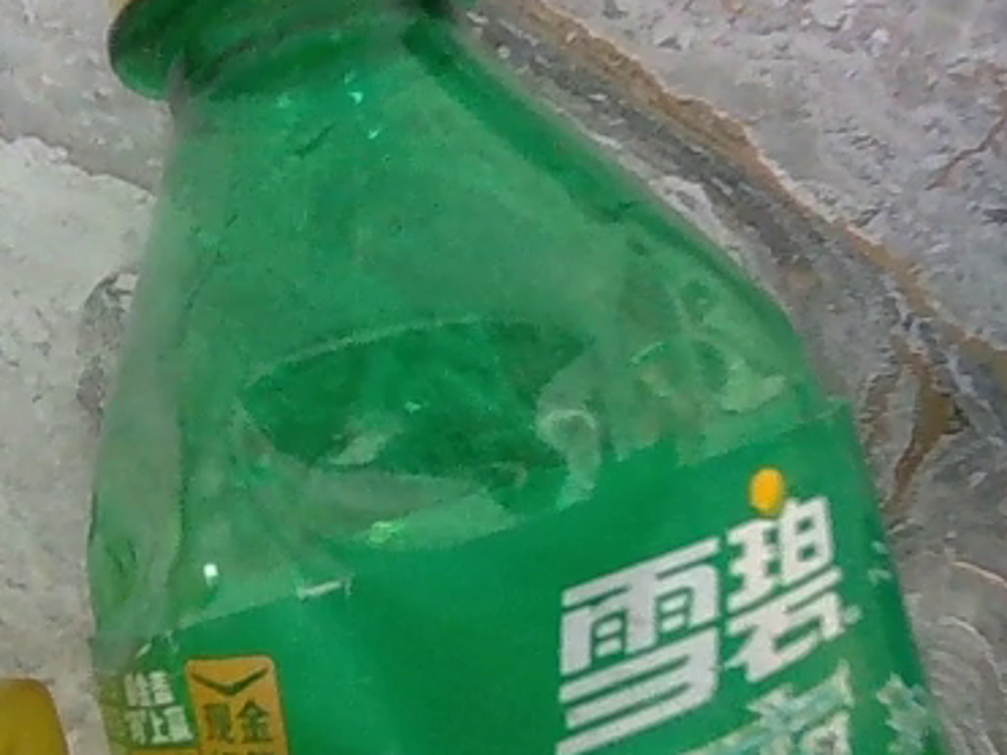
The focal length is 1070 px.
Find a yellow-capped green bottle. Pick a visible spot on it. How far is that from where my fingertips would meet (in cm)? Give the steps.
Where the fingertips would meet: at (581, 736), depth ≈ 9.3 cm
Yellow-capped green bottle: at (500, 606), depth ≈ 6.0 cm
Ahead = object depth - fingertip depth = 6.0 - 9.3 = -3.3 cm
Right of the fingertips ≈ -0.5 cm
Down from the fingertips ≈ -2.0 cm
Total distance = √(ahead² + right² + down²) = √((-3.3)² + (-0.5)² + (-2.0)²) = 3.9 cm
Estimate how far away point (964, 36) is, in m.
0.142
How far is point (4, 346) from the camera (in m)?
0.108
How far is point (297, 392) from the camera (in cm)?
6.6
